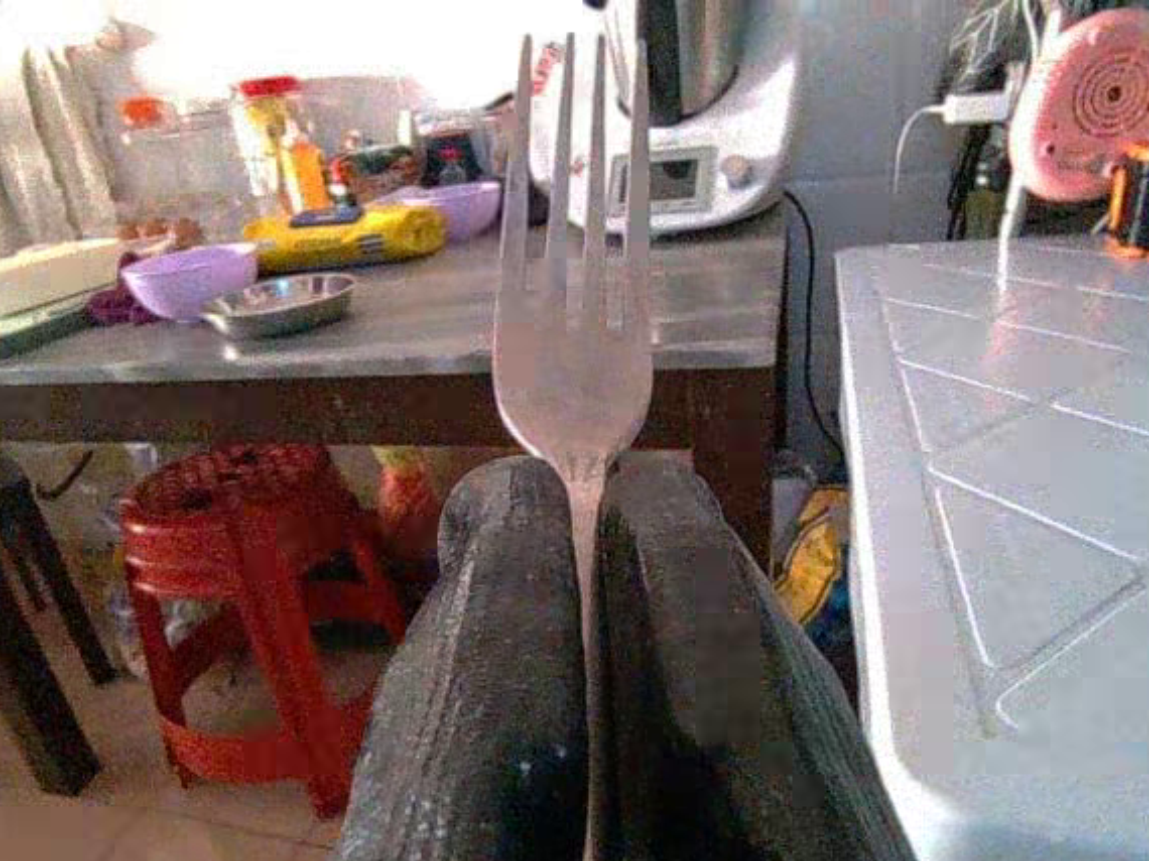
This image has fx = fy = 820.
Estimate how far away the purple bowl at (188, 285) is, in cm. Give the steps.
True size ≈ 12.7 cm
Endpoints: (135, 297), (257, 270)
Size in the image = sqrt((257 - 135)^2 + (297 - 270)^2) = 125 px
Distance from the camera = focal length * true size / size in the image = 820 * 12.7 / 125 = 83.3 cm
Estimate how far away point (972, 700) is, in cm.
23.9
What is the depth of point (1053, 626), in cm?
26.4
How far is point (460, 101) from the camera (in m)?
1.238
